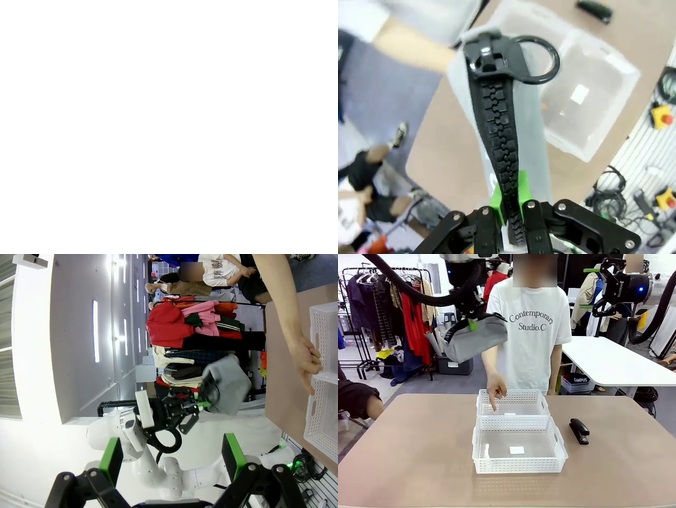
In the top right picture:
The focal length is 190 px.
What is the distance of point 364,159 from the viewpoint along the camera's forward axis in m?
1.242

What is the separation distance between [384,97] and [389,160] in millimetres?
661

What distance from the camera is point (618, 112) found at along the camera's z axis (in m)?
0.436

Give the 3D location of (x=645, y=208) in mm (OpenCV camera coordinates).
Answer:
(570, 325, 599)

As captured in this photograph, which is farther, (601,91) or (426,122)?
(426,122)

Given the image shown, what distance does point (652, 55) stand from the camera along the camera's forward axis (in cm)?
44.6

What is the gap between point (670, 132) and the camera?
0.576 meters

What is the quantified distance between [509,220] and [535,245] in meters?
0.061

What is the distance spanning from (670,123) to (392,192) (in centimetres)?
238.5

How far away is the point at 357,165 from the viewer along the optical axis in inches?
47.09

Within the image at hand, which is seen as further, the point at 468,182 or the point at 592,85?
the point at 468,182

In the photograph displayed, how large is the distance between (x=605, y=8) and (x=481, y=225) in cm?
58.2

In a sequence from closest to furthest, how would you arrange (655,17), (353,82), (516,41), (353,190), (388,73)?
(516,41), (655,17), (353,190), (388,73), (353,82)

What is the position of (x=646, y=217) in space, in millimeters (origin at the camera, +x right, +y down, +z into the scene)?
(599, 376, 609)

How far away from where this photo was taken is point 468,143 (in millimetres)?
608

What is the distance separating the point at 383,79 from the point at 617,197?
2.155 m

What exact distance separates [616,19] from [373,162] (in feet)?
5.922

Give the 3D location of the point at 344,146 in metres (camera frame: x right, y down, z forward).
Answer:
(-2.308, 0.238, 1.986)

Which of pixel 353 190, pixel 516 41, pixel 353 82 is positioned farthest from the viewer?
pixel 353 82

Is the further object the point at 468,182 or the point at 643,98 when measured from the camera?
the point at 468,182

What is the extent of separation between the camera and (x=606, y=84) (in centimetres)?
49.6

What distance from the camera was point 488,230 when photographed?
0.090 meters

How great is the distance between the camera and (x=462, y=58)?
0.119 meters
